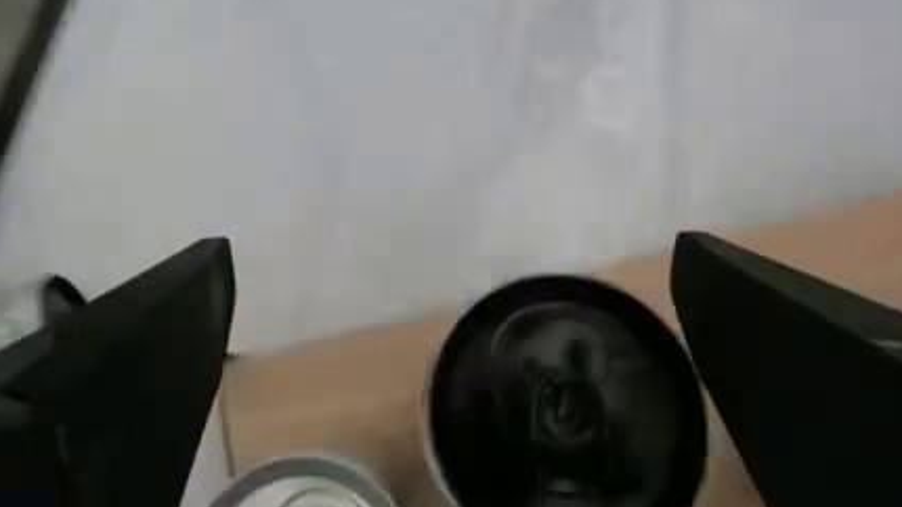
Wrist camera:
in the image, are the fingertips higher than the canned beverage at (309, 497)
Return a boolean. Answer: True.
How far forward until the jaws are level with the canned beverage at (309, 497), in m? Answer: The canned beverage at (309, 497) is 0.021 metres ahead.
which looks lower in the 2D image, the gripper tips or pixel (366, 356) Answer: In the 2D image, pixel (366, 356) appears lower than the gripper tips.
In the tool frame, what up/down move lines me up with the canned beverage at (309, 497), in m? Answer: Shift 0.069 metres down.
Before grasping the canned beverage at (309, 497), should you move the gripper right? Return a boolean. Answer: False
